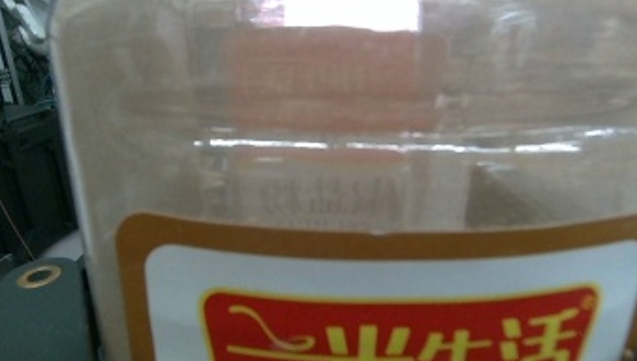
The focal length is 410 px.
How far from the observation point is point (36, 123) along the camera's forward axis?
1.554 metres

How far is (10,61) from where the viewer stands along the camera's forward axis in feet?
6.028

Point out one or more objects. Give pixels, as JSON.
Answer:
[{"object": "jar", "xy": [367, 126]}]

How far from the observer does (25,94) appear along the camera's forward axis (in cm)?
189.5

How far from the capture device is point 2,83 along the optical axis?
1.781 meters

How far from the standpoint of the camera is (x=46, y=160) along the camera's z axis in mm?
1592
